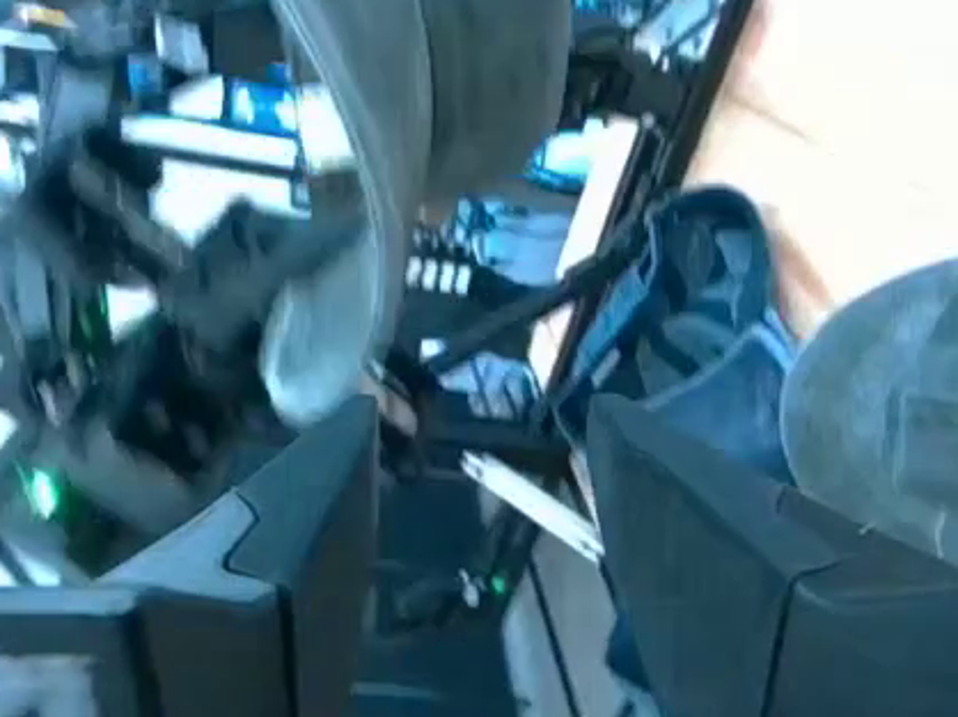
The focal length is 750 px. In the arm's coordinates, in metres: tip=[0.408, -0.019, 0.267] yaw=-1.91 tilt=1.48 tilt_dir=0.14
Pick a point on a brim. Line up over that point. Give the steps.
Brim: pixel (851, 367)
Going straight down, the gripper lands: right of the image
Offset right in the image ≈ -0.141 m
Offset up in the image ≈ 0.150 m
Image right, in the arm's axes = (cos(yaw), sin(yaw)) = (cos(-1.91), sin(-1.91)) = (-0.333, -0.943)
Image up, in the arm's axes = (-sin(yaw), cos(yaw)) = (0.943, -0.333)
Move = offset right × image right + offset up × image up = -0.141 × (-0.333, -0.943) + 0.150 × (0.943, -0.333) = (0.188, 0.083) m
Goal = tip + move = (0.408, -0.019) + (0.188, 0.083) = (0.596, 0.064) m
Length of the move = √(0.188² + 0.083²) = 0.206 m
Already lined up (within 0.02 m)? 0.206 ≥ 0.02, so no
